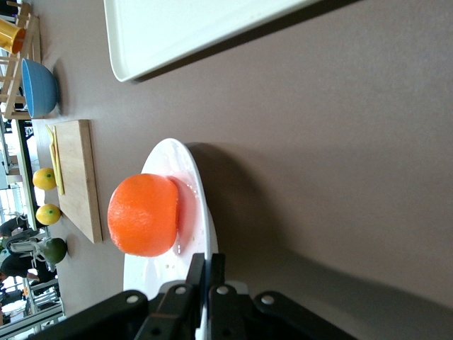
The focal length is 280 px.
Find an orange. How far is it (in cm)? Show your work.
Position in the image: (144, 214)
Edges: (143, 173), (143, 256)
Apparent span = 256 - 173 = 83 px
True span ≈ 6.7 cm
Depth = focal length * true span / apparent span = 280 * 6.7 / 83 = 22.6 cm
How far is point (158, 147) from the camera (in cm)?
23.8
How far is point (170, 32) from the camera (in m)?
0.24
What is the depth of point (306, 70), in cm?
15.1
